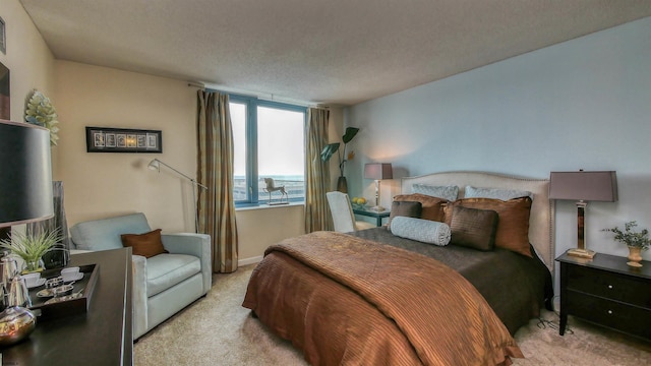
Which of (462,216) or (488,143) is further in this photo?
(488,143)

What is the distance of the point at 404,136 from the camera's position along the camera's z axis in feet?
13.1

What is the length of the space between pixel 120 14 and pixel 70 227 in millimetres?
2064

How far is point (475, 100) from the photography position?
10.5 feet

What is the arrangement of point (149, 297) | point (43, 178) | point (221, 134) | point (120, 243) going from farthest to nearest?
point (221, 134)
point (120, 243)
point (149, 297)
point (43, 178)

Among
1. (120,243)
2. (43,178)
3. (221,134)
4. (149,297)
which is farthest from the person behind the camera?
(221,134)

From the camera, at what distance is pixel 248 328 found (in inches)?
94.1

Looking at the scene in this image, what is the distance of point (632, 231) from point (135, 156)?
474 cm

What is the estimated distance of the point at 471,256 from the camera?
2273 mm

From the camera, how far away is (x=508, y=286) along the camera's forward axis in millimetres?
2125

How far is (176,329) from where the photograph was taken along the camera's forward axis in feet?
7.82

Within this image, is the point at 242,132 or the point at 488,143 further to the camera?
the point at 242,132

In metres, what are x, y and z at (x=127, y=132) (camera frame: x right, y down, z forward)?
(-2.21, -0.56, 3.12)

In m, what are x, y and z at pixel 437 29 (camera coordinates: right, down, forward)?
(0.91, -1.24, 2.27)

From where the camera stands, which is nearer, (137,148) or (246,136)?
(137,148)

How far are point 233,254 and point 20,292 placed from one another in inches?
114

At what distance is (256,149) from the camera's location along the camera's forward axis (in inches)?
163

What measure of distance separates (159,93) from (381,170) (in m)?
2.94

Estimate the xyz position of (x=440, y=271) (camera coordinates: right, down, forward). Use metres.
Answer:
(0.75, 0.58, 1.82)

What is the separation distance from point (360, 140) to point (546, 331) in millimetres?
3325

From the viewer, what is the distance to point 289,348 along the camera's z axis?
212 cm

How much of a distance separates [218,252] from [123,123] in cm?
187

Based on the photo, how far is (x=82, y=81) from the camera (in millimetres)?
2895
